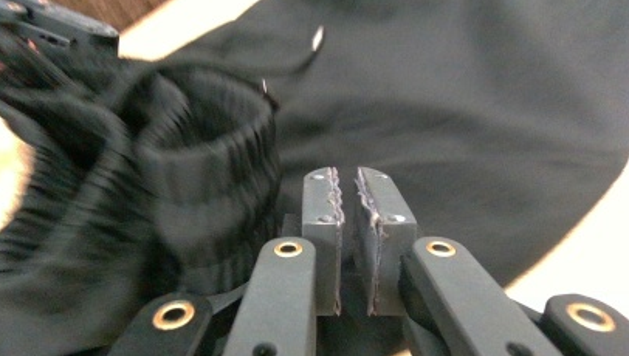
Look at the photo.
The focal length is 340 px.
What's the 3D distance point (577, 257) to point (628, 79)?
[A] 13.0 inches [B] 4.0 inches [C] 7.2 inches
[B]
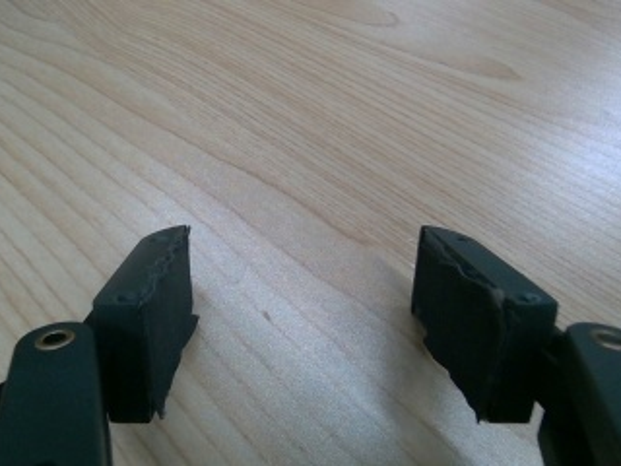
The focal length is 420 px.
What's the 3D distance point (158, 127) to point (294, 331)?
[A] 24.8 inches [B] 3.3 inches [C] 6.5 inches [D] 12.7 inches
[B]
